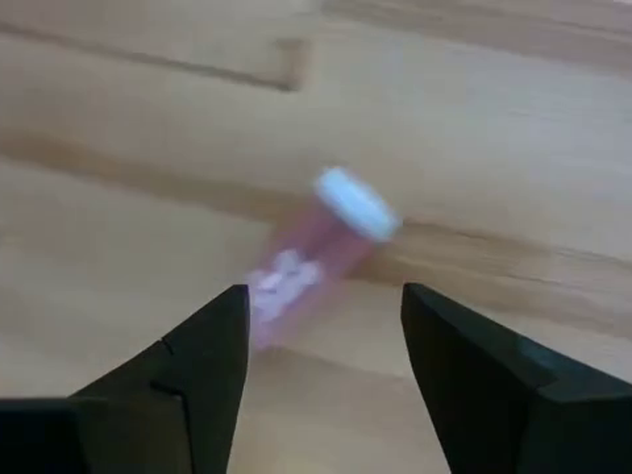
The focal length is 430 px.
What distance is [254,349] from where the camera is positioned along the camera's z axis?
0.155 meters

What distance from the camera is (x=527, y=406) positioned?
0.205ft

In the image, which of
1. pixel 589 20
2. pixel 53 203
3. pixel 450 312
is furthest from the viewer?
pixel 53 203

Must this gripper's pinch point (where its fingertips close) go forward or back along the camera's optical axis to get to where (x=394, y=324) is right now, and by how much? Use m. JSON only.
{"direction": "forward", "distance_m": 0.039}

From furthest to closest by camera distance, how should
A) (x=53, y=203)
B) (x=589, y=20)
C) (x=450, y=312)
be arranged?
(x=53, y=203), (x=589, y=20), (x=450, y=312)

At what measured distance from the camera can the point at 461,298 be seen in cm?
14.4

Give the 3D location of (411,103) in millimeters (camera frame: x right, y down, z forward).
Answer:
(30, -42, 134)

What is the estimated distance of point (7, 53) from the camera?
0.476ft

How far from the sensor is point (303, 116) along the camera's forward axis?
13.8 centimetres

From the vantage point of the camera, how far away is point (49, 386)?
17.0 centimetres

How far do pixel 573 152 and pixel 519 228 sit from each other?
1.07 inches

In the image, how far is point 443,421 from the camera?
8.8 centimetres

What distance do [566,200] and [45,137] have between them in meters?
0.178

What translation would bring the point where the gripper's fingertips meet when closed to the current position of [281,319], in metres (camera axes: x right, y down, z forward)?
(-0.017, 0.012, 0.042)

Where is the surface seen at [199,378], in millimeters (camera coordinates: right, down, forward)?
(-17, 21, 62)

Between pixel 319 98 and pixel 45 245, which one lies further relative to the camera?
pixel 45 245

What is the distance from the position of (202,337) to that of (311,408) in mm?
98

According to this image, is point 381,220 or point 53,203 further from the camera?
point 53,203

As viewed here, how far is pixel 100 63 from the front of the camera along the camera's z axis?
142 mm

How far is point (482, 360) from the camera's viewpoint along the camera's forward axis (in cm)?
7.3

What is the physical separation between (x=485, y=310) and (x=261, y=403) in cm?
8.7

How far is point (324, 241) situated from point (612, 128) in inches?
3.64

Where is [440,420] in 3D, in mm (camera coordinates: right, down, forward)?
(25, 38, 89)

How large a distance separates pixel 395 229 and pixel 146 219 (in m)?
0.087

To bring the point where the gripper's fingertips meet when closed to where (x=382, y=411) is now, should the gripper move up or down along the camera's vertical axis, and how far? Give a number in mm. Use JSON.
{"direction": "down", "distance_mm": 45}

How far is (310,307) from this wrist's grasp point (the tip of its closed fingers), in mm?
42

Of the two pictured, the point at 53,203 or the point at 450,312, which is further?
the point at 53,203
